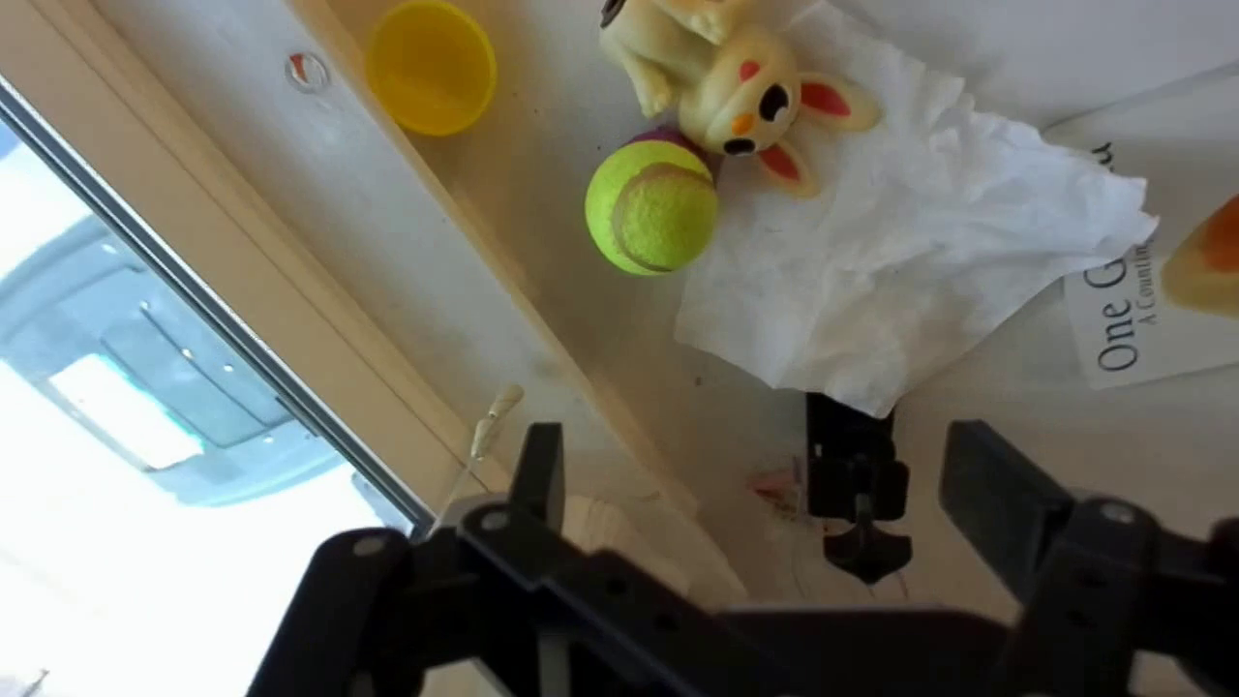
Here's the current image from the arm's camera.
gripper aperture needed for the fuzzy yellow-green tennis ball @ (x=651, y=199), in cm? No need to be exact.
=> roughly 6 centimetres
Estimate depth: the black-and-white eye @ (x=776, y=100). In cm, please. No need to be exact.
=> roughly 31 centimetres
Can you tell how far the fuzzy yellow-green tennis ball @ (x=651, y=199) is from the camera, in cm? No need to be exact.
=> roughly 31 centimetres
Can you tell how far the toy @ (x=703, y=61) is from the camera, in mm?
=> roughly 304 millimetres
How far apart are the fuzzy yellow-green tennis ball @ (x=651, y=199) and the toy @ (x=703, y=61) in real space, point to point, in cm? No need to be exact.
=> roughly 6 centimetres
